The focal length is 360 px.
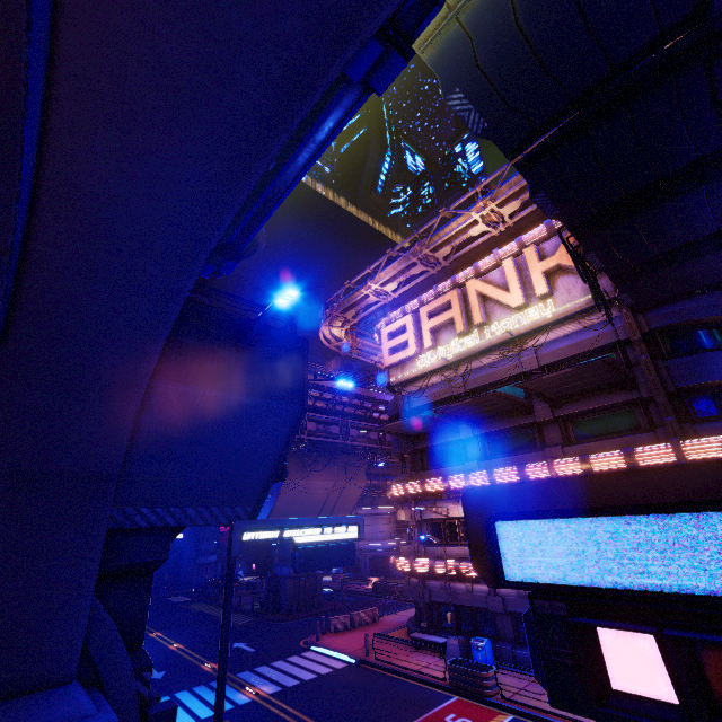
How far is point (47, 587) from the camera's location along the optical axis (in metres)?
7.13

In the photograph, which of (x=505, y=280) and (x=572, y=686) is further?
(x=505, y=280)

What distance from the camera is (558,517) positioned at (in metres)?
3.12

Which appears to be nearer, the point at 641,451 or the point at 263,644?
the point at 641,451

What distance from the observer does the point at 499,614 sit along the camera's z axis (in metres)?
19.8

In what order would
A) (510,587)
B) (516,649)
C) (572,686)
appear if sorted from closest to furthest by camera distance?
(572,686)
(510,587)
(516,649)

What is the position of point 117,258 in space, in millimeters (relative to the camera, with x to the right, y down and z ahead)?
(-4401, -1848, 6535)

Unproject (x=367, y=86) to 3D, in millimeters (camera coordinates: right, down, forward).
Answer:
(88, -3912, 5141)

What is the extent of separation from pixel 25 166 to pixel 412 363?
948 inches

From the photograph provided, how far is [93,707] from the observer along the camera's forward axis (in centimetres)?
675

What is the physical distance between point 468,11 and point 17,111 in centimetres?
754

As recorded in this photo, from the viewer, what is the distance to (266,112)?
4695 millimetres

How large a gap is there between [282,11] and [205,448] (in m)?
10.4

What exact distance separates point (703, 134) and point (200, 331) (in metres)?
14.5

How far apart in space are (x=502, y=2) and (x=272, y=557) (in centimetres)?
6799

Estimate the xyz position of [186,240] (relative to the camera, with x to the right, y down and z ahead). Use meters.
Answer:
(-3.16, -2.18, 6.54)

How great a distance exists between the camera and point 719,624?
2283mm

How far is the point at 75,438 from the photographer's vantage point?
312 inches

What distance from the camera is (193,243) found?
660cm

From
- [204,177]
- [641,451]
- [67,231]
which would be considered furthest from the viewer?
[641,451]

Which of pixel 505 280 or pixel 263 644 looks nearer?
pixel 505 280

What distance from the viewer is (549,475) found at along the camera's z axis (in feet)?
60.8

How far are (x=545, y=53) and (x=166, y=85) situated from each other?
7.59m
